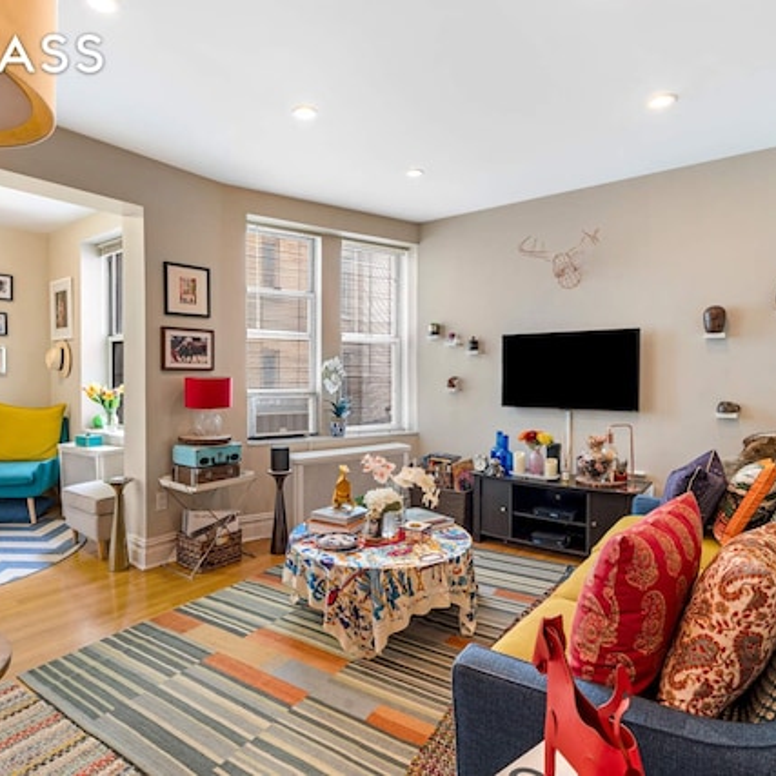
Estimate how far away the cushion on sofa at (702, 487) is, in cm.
249.0
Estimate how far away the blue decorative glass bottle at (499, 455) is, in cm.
418.4
